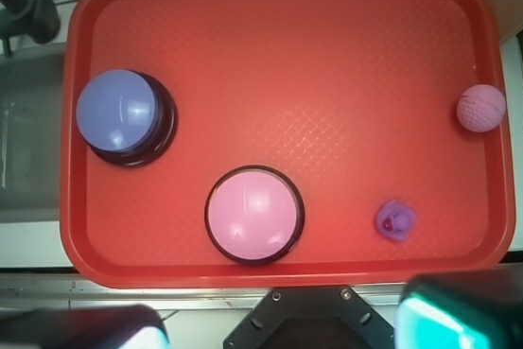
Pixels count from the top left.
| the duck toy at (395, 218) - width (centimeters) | 3.3 |
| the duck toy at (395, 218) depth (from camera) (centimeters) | 26.8 |
